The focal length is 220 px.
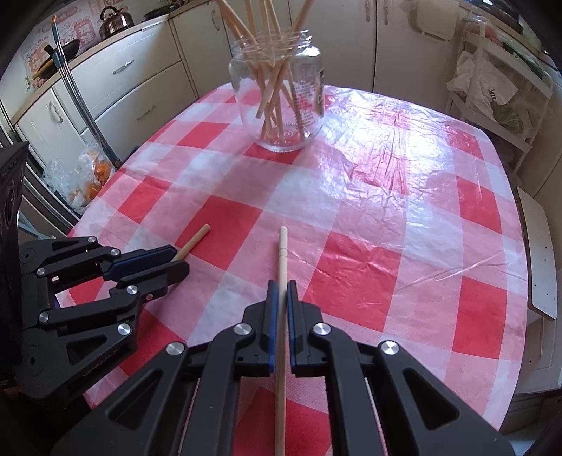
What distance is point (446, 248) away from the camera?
5.12 inches

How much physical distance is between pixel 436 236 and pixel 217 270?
0.17 m

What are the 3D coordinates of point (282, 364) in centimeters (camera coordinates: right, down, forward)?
(0.0, 7.1, 10.3)

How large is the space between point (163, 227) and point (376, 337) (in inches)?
7.32

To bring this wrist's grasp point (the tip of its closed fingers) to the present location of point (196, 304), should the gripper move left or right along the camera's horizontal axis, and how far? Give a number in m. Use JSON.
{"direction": "left", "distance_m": 0.060}

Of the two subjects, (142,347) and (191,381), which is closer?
(191,381)

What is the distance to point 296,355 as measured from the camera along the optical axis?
70mm

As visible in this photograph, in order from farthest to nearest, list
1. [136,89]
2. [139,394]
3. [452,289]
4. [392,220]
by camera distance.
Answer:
[136,89], [392,220], [452,289], [139,394]

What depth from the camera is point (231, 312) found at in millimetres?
129

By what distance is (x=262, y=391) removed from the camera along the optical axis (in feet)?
0.33

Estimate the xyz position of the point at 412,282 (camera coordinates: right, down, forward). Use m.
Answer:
(0.086, 0.032, 0.123)

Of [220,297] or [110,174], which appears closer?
[220,297]

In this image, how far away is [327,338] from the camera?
74mm

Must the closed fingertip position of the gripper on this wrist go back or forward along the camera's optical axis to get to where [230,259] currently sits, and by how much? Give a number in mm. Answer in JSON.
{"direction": "forward", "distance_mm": 20}

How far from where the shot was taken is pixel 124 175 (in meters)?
0.23

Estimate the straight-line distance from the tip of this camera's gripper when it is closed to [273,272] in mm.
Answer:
18

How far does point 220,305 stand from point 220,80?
1357mm

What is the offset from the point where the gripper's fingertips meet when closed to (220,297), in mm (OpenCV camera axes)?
(-42, 5, 6)

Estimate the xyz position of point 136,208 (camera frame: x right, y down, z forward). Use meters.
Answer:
(-0.154, -0.028, 0.190)

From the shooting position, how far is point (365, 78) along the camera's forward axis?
0.71m

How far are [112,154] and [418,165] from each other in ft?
3.15

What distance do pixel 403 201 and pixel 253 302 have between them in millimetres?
138

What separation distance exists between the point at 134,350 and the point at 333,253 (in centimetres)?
13.8

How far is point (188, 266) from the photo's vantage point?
0.14 metres

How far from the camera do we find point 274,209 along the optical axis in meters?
0.17

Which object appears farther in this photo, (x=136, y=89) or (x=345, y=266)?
(x=136, y=89)

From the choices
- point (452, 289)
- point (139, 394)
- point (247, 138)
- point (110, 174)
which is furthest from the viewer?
point (110, 174)
